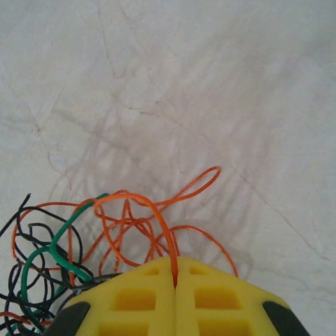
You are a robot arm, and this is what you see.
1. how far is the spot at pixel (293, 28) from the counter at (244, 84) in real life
Estimated: 47 mm.
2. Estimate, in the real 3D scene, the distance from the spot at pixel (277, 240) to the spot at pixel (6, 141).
It comes to 197 mm.
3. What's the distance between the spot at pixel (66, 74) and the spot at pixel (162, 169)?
It comes to 102 mm.
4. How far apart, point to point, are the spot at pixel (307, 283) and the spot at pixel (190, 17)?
They're about 181 mm apart.
